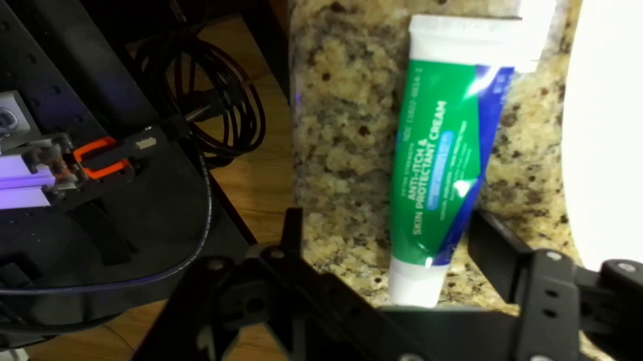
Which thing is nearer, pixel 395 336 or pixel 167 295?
pixel 395 336

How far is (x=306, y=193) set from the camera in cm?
17.3

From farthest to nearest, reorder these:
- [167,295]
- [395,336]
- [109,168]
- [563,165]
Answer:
1. [167,295]
2. [109,168]
3. [563,165]
4. [395,336]

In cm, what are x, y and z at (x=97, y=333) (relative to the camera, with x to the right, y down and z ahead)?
(-105.2, 71.4, 173.4)

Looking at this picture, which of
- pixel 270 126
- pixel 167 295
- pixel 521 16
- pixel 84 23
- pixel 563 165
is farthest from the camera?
pixel 270 126

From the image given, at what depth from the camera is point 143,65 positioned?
318 mm

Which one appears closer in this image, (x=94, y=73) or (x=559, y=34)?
(x=559, y=34)

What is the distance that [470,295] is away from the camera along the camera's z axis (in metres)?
0.189

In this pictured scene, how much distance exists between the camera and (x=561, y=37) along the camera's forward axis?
0.127 meters

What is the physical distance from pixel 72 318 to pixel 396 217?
48.3 centimetres

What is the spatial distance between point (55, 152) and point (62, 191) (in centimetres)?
3.1

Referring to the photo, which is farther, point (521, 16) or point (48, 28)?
point (48, 28)

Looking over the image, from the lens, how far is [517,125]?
0.144 metres

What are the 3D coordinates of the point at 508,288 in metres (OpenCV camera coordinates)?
(0.068, 0.038, 0.134)

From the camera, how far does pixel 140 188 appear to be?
1.088 ft

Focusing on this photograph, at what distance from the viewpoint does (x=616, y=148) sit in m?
0.144

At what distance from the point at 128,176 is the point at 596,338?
32.0cm

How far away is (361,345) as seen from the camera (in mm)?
74

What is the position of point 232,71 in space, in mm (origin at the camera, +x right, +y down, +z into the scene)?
(-111, -139, 462)

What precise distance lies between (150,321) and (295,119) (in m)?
1.776

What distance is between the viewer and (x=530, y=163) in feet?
0.494

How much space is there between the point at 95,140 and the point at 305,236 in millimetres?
213

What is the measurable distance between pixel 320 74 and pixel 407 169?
50 mm
